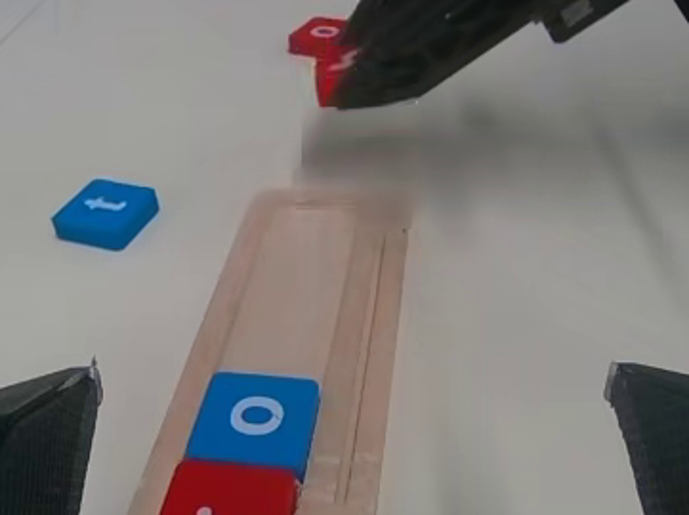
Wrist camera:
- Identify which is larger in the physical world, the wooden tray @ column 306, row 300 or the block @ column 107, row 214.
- the wooden tray
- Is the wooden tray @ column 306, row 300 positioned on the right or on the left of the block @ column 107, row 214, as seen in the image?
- right
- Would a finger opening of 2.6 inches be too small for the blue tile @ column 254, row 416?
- no
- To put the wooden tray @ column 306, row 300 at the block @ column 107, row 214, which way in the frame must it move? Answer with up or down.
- up
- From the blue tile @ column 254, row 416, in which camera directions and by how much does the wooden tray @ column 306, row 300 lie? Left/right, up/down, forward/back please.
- 0.6 inches to the right, 1.4 inches up, 2.0 inches forward
